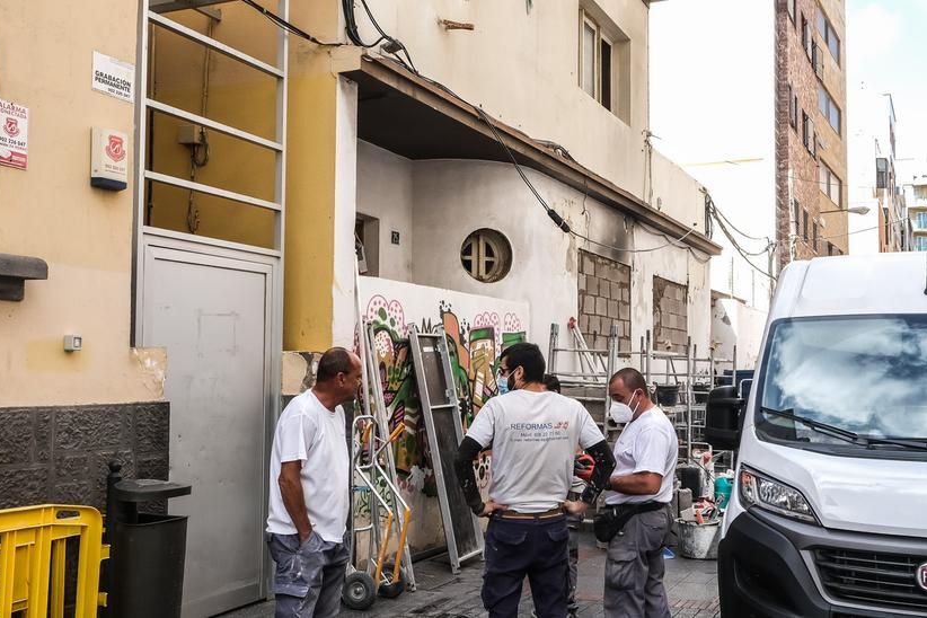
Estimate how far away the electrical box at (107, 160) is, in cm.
571.5
